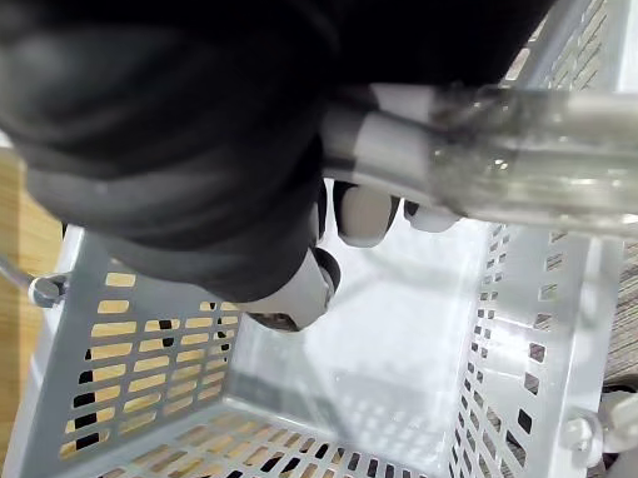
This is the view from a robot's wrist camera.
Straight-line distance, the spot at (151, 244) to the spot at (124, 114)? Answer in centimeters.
approx. 2.1 centimeters
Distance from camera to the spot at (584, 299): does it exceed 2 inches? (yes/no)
yes
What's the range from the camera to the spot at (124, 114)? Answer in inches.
approx. 1.6 inches
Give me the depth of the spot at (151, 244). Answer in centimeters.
approx. 5.6 centimeters
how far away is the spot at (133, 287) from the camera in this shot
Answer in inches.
approx. 9.5 inches
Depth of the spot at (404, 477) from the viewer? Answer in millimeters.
approx. 307 millimeters
